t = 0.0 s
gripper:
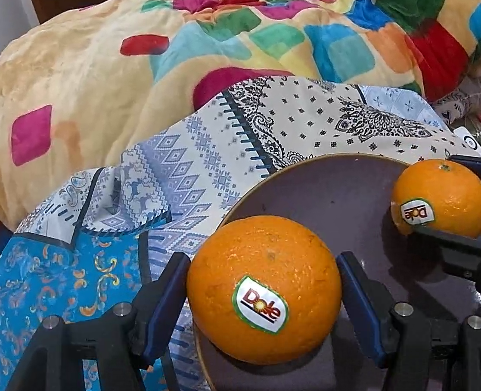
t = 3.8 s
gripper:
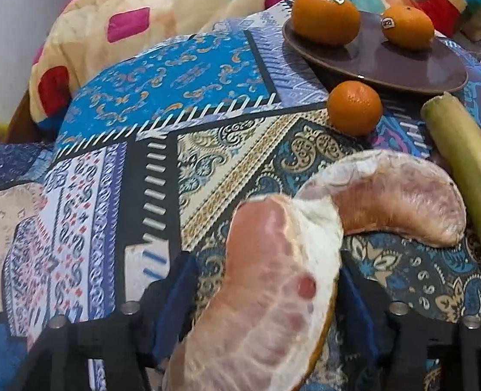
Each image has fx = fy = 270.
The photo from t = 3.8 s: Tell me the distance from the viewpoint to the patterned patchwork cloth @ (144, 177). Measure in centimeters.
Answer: 16.2cm
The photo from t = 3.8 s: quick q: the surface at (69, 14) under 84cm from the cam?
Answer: Yes
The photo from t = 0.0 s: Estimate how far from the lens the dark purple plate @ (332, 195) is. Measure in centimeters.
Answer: 16.3cm
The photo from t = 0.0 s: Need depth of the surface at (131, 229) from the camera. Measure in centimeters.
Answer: 27.4cm
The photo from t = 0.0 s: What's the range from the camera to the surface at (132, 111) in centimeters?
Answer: 31.0cm
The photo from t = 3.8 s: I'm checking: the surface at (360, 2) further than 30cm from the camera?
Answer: Yes
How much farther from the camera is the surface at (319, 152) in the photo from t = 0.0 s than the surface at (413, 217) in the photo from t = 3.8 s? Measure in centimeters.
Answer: 13.6cm
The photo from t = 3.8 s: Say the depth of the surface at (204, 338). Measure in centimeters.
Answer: 7.8cm
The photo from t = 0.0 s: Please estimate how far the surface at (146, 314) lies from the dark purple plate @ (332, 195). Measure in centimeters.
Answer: 13.1cm
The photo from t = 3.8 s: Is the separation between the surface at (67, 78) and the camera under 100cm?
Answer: Yes
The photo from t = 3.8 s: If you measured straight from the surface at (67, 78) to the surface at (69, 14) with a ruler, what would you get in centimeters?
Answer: 19.4cm
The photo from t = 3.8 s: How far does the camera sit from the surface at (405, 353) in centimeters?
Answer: 5.0cm
